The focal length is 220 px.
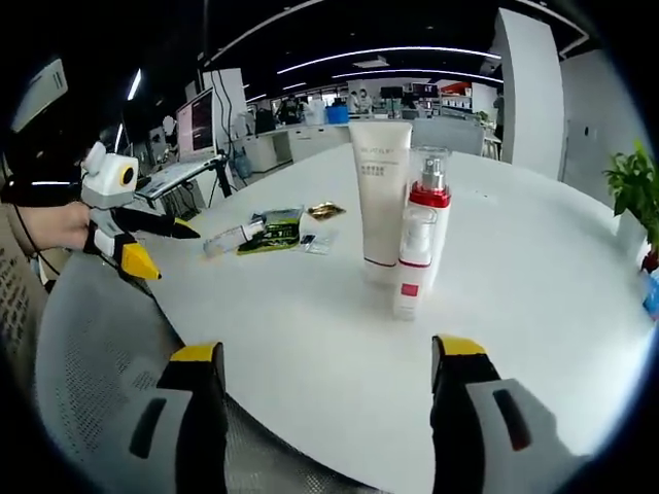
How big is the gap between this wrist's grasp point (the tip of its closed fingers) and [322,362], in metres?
0.09

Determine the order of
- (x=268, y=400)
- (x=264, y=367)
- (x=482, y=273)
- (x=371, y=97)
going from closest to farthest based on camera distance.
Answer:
(x=268, y=400)
(x=264, y=367)
(x=482, y=273)
(x=371, y=97)

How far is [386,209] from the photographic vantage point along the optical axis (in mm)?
205

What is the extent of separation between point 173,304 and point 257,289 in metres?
0.15

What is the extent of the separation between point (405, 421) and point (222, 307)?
25.3 cm

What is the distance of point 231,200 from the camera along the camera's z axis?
0.60 meters

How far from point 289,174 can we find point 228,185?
0.925 ft

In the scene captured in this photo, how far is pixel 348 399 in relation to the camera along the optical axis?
6.03 inches

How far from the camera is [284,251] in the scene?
347 millimetres

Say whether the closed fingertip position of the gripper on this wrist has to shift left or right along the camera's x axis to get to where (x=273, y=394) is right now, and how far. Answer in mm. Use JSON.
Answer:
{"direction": "left", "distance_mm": 62}

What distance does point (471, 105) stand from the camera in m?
3.40

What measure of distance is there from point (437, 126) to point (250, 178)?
3.20m

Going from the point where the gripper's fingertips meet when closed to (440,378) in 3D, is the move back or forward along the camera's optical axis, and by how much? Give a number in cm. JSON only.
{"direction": "back", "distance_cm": 5.3}

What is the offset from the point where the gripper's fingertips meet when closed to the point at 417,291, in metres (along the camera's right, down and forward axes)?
(0.069, -0.014, 0.053)

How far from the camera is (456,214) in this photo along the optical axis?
1.242 ft

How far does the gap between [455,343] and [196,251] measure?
44.9 centimetres

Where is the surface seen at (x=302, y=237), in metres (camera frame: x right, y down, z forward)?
(-0.045, -0.015, 0.375)

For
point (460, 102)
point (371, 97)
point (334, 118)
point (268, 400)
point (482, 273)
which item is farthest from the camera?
point (371, 97)

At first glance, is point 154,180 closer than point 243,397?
No

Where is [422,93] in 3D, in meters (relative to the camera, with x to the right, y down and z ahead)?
(2.039, -3.298, 3.482)

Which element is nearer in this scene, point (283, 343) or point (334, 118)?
point (283, 343)

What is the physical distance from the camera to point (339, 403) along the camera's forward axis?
0.15 metres

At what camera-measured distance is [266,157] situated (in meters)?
3.47

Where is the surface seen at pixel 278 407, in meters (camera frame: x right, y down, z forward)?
(-0.044, 0.145, 0.151)

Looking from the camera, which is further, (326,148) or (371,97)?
(371,97)

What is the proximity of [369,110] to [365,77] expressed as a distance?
974 mm

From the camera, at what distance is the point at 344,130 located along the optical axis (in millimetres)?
2577
